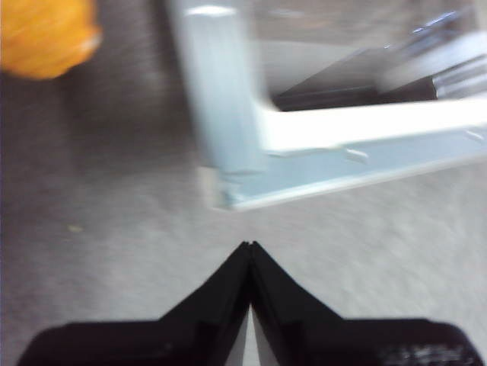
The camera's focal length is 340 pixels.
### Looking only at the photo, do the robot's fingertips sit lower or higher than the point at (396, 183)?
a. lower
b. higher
a

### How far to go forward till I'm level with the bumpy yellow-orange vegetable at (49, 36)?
3 cm

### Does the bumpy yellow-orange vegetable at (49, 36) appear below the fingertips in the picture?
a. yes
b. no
b

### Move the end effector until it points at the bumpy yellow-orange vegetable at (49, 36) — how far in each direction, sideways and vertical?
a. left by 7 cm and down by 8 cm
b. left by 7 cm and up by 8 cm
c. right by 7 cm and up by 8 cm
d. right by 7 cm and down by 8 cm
b

